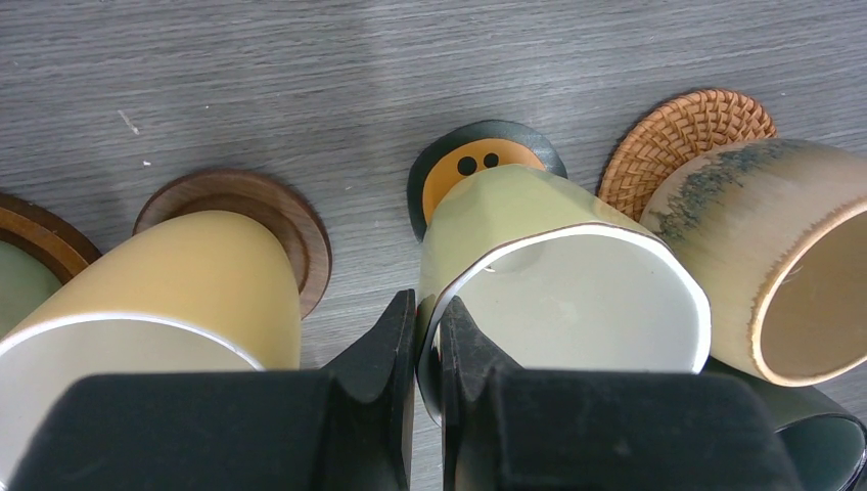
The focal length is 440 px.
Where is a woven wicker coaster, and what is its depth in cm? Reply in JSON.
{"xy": [709, 118], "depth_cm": 22.4}
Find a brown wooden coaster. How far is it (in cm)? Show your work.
Position in the image: (34, 229)
Endpoints: (30, 254), (56, 216)
Apparent size = √((56 - 30)² + (254 - 216)²) = 46 px
True size ≈ 1.8 cm
Distance = focal length · true size / apparent size = 440 · 1.8 / 46 = 17.2 cm
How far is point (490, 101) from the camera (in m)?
0.21
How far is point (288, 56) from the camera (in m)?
0.18
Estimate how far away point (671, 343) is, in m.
0.14
